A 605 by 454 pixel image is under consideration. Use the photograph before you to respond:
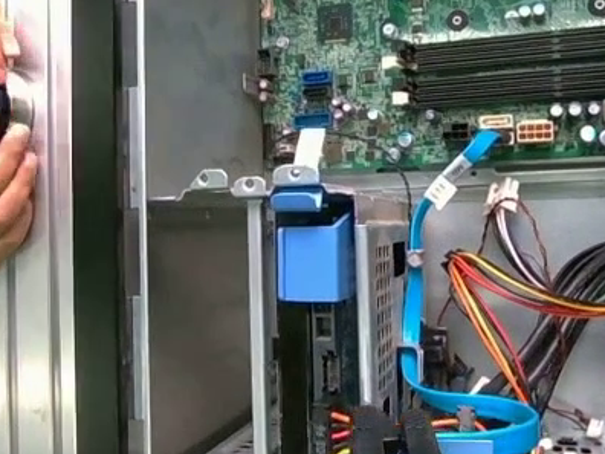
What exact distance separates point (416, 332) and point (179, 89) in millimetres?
161

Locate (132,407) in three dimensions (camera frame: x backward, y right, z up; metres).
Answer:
(-0.226, -0.061, -0.065)

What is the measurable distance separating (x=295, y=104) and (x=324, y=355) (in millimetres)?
189

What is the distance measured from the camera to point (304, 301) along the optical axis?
215 mm

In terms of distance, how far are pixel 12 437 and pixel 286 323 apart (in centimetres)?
34.5

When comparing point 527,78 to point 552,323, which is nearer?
point 552,323

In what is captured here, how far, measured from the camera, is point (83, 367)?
8.89 inches

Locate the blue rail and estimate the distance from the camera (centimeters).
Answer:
(310, 259), 21.1 centimeters

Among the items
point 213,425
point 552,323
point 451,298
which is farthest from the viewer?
point 451,298

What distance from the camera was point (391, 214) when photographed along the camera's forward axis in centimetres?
26.3

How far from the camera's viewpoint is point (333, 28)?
0.352 metres

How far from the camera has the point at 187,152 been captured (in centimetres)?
30.2

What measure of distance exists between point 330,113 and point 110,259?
17.5 centimetres

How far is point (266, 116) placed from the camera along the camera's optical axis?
0.369 m

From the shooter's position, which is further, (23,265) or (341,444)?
(23,265)

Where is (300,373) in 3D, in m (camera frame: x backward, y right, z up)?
(-0.217, 0.000, -0.052)

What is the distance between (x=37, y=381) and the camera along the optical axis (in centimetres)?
45.9

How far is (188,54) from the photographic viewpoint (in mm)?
303
